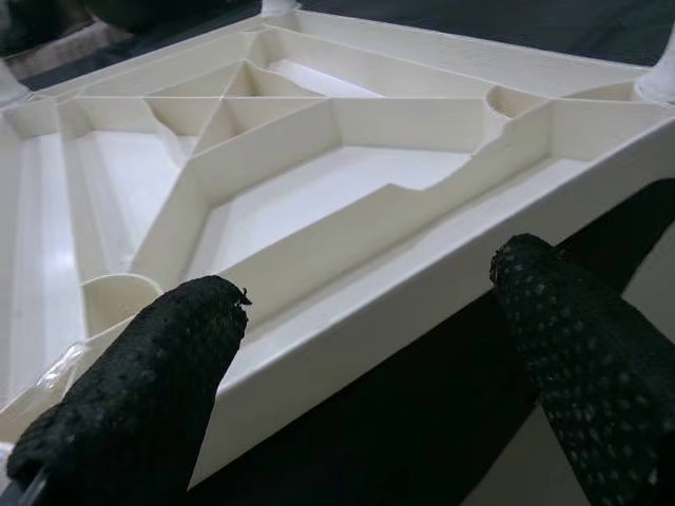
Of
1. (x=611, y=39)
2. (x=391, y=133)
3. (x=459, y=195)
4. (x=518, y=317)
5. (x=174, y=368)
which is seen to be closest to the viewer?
(x=174, y=368)

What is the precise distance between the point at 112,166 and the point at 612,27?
400 mm

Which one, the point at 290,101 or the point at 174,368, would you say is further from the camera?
the point at 290,101

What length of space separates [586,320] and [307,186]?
0.181 meters

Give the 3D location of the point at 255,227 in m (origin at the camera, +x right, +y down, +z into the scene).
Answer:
(-0.044, -0.013, 0.214)

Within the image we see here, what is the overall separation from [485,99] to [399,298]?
12.9cm

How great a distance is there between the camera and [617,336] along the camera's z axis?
0.065 m

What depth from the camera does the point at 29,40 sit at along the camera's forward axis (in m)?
0.855

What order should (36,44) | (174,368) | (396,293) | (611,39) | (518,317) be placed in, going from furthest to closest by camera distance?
(36,44) → (611,39) → (396,293) → (518,317) → (174,368)

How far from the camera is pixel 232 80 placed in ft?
1.009

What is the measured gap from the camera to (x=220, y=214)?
0.228 m

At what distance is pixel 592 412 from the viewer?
0.221ft

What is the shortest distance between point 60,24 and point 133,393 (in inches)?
43.35

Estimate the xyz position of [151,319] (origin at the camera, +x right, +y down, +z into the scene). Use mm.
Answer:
(-33, 12, 73)

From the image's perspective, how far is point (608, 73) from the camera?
0.219 meters

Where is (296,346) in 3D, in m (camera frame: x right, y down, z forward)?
(-0.014, 0.027, 0.123)

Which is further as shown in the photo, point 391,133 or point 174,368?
point 391,133

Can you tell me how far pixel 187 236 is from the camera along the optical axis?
205 mm

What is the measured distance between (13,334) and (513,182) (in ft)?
0.765

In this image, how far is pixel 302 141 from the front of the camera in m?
0.248

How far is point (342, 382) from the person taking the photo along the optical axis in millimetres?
145

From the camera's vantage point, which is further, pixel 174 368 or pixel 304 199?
pixel 304 199
